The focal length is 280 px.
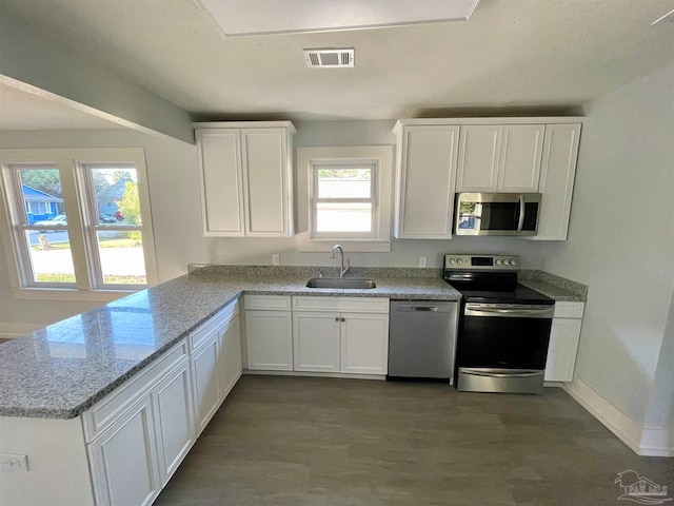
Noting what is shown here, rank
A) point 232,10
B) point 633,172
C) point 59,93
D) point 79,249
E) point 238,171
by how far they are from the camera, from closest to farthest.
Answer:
point 232,10
point 59,93
point 633,172
point 238,171
point 79,249

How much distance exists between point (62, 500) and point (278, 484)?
3.29 ft

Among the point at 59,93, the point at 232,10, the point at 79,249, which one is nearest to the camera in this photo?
the point at 232,10

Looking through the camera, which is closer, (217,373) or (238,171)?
(217,373)

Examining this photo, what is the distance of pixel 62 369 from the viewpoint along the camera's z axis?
125 cm

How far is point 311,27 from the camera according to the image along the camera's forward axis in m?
1.36

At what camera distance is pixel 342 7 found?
4.04 ft

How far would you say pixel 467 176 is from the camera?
262 cm

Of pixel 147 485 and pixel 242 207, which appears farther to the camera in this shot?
pixel 242 207

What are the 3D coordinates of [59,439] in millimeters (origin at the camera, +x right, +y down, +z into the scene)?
(-1064, 713, 1083)

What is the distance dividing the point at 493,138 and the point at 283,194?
1.99m

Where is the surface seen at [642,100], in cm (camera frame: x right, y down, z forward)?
(209, -104, 193)

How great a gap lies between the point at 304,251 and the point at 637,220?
2694mm

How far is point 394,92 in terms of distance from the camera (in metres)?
2.20

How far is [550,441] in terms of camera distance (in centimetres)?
201

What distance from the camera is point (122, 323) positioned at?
69.7 inches

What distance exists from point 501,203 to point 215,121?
285 cm

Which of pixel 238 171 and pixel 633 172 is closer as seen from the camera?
pixel 633 172

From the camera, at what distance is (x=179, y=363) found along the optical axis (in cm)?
168

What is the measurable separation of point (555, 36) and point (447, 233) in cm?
157

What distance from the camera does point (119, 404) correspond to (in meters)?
1.23

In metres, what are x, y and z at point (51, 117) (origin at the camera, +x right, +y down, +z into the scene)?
(-2.73, -1.29, 2.70)

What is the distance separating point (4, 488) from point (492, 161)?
3.58 meters
